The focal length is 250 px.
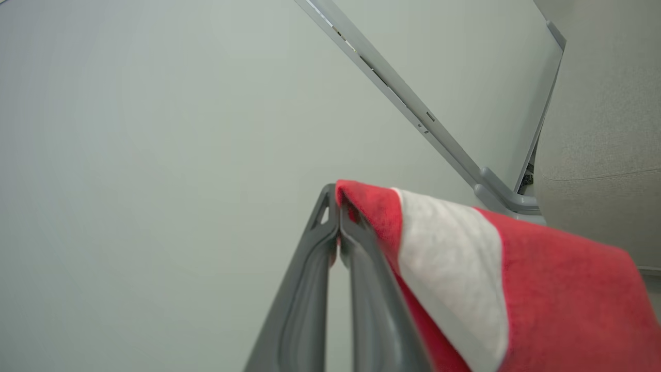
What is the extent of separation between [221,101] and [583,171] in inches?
25.68

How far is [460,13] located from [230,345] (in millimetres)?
1130

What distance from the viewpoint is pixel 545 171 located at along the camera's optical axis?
49.4 centimetres

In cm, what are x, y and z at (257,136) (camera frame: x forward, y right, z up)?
(49.8, -14.5, 12.0)

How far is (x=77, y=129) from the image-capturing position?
0.371 m

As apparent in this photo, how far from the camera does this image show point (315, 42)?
0.565 m

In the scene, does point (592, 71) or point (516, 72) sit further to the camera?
point (516, 72)

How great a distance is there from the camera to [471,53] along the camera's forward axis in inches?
31.97

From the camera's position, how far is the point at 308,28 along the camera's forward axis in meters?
0.555

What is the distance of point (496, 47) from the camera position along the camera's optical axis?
0.865 metres

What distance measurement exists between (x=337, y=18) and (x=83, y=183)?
60.8cm

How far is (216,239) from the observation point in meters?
0.457

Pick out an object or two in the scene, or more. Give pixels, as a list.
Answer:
- red cloth (541, 289)

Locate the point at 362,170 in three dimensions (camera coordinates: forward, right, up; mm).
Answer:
(609, 75, 65)

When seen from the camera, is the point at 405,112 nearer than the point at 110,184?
No

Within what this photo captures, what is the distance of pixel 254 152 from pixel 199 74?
0.552ft

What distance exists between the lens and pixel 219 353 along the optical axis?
0.451 meters

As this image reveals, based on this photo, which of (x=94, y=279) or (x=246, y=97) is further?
(x=246, y=97)
